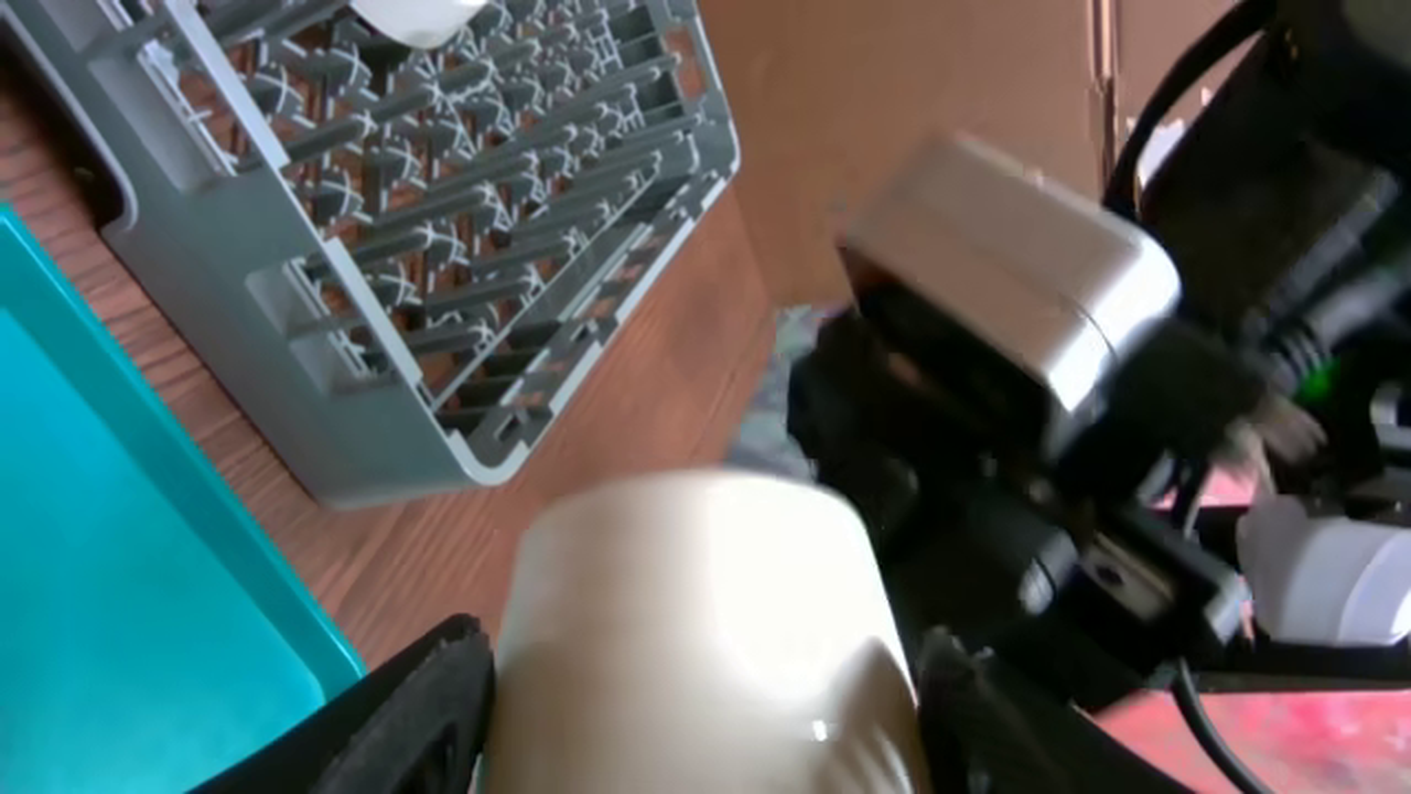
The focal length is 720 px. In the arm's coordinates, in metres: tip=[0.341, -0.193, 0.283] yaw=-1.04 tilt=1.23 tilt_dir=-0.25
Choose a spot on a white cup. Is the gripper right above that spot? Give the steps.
White cup: at (706, 585)
Where the gripper would land: (700, 652)
Error right in the picture: about -0.010 m
Error up in the picture: about 0.008 m
Picture right, in the arm's axes = (cos(yaw), sin(yaw)) = (cos(-1.04), sin(-1.04)) = (0.506, -0.862)
Picture up, in the arm's axes = (-sin(yaw), cos(yaw)) = (0.862, 0.506)
Move = error right * picture right + error up * picture up = -0.010 * (0.506, -0.862) + 0.008 * (0.862, 0.506) = (0.002, 0.013) m
Target = tip + move = (0.341, -0.193) + (0.002, 0.013) = (0.343, -0.180) m
Length of the move = sqrt(0.002^2 + 0.013^2) = 0.013 m
Lined up (within 0.02 m)? 0.013 < 0.02, so yes
